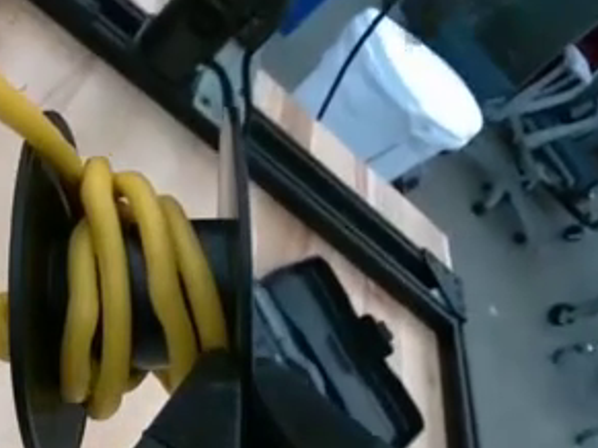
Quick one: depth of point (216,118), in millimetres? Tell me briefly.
The range from the camera to point (216,118) is 545 millimetres.
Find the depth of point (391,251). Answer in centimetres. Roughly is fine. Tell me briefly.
Measured from the camera, point (391,251) is 67 centimetres away.
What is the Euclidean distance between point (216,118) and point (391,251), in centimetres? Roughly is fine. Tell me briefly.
Point (391,251) lies at a distance from point (216,118) of about 23 centimetres.
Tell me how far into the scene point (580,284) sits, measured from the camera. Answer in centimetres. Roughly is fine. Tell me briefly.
Measured from the camera, point (580,284) is 400 centimetres away.
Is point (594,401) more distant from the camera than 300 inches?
No
